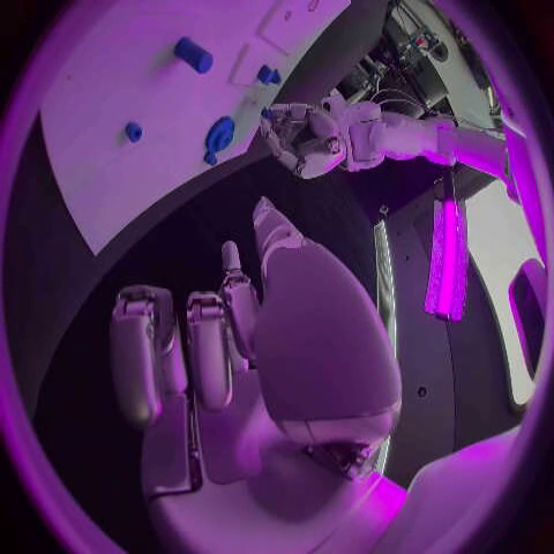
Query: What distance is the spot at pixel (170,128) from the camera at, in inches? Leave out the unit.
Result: 5.1
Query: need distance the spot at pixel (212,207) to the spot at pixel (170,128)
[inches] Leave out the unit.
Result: 9.8
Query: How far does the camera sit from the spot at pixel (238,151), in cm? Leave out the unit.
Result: 33.5
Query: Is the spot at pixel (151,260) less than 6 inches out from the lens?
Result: no
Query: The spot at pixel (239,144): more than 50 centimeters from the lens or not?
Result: no
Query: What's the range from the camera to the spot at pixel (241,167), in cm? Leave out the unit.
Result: 46.5
